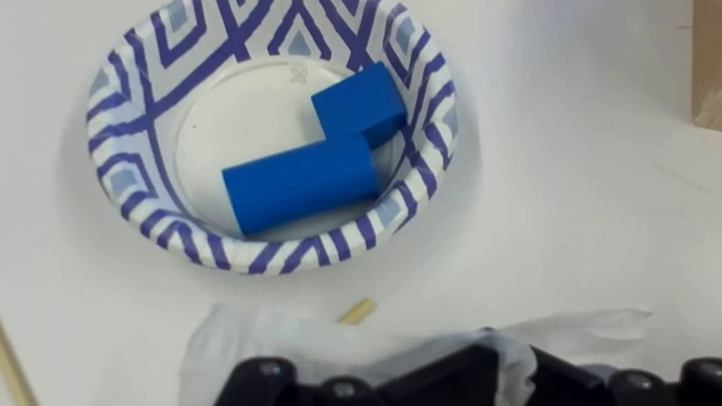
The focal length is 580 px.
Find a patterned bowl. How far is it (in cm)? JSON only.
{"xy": [224, 61], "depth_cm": 28.3}
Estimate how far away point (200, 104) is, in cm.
28.1
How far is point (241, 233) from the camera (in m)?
0.257
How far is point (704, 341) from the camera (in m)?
0.247
